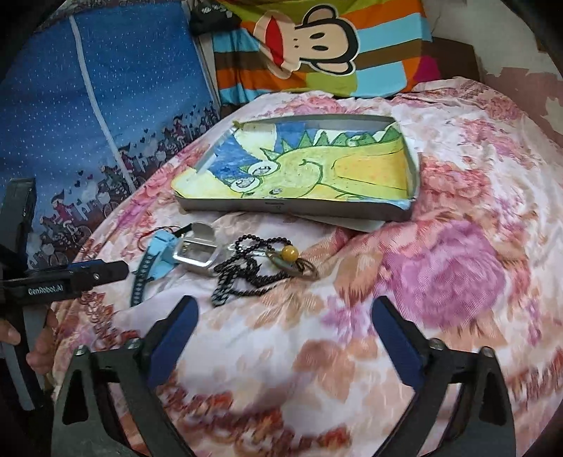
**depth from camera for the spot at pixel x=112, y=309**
21.6 cm

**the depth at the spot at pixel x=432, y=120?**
47.5 cm

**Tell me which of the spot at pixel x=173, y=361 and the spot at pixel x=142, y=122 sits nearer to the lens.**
the spot at pixel x=173, y=361

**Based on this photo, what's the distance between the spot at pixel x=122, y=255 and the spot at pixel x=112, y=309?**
10.9 cm

